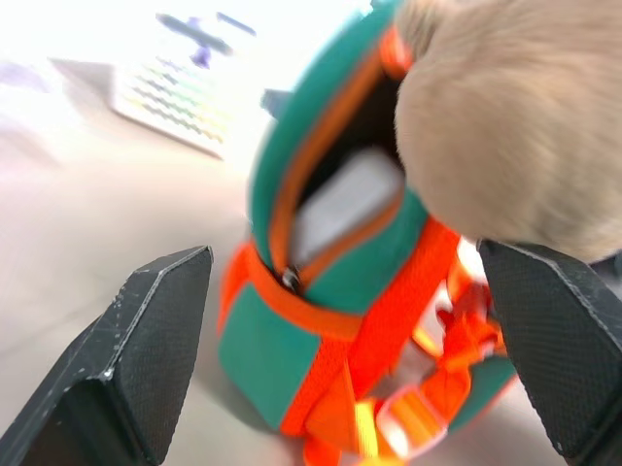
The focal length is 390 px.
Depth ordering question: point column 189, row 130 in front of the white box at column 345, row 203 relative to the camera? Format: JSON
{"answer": false}

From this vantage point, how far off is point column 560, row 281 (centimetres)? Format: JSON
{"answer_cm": 6.9}

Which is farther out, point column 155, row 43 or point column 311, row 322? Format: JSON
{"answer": "point column 155, row 43"}

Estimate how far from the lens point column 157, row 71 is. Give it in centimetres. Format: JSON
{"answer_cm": 45.4}

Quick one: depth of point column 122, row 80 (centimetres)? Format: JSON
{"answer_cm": 47.4}

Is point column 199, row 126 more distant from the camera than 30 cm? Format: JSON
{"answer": true}

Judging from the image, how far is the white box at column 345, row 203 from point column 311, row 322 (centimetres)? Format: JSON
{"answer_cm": 5.3}

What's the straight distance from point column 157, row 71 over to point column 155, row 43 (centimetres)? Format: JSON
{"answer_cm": 3.2}

